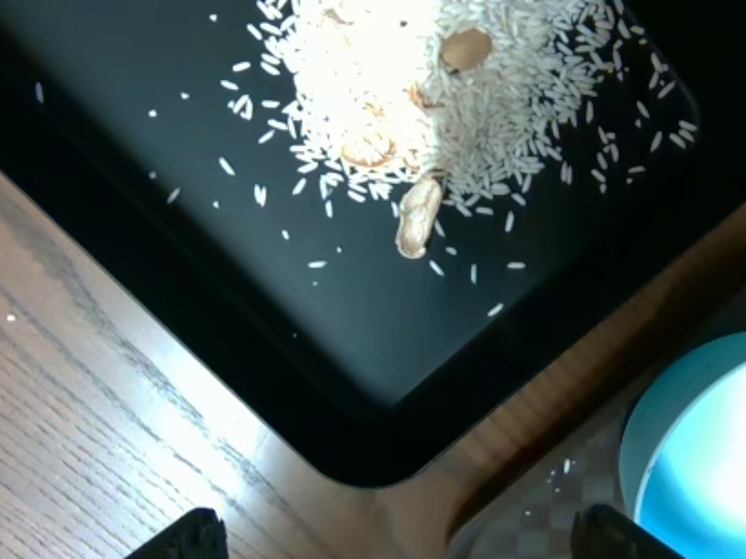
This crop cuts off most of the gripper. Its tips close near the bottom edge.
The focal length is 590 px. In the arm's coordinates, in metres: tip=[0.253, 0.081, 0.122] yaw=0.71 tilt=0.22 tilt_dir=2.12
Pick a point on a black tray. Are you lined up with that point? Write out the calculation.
Black tray: at (368, 361)
Where the gripper would land: (381, 334)
Offset right in the image ≈ -0.005 m
Offset up in the image ≈ -0.010 m
Image right, in the arm's axes = (cos(yaw), sin(yaw)) = (cos(0.71), sin(0.71)) = (0.758, 0.652)
Image up, in the arm's axes = (-sin(yaw), cos(yaw)) = (-0.652, 0.758)
Move = offset right × image right + offset up × image up = -0.005 × (0.758, 0.652) + (-0.010) × (-0.652, 0.758) = (0.003, -0.011) m
New position = tip + move = (0.253, 0.081) + (0.003, -0.011) = (0.256, 0.070) m
Length of the move = √(0.003² + (-0.011)²) = 0.011 m
Lined up (within 0.02 m)? 0.011 < 0.02, so yes
